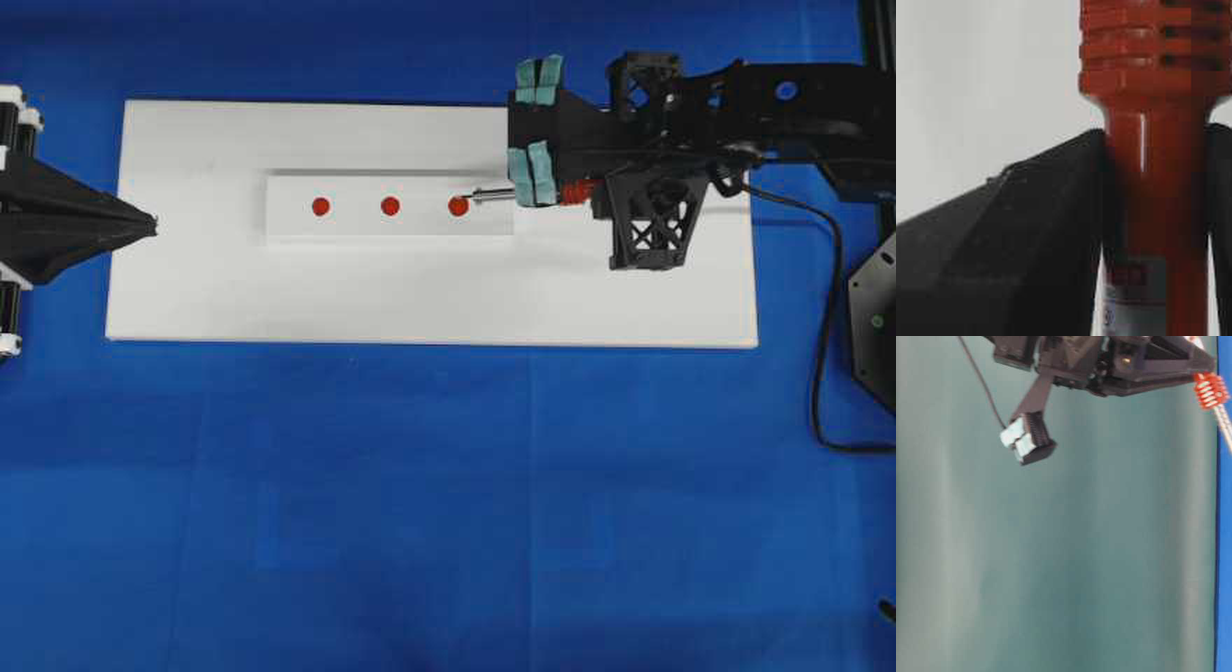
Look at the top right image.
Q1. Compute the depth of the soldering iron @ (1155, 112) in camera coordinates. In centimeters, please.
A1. 15 cm.

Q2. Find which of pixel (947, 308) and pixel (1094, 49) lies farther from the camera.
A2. Pixel (1094, 49).

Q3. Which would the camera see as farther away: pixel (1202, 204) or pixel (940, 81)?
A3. Pixel (940, 81).

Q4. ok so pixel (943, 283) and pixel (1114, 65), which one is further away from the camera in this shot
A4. Pixel (1114, 65).

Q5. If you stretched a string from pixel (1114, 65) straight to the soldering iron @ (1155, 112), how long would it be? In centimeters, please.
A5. 1 cm.

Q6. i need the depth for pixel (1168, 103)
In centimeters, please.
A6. 15 cm.

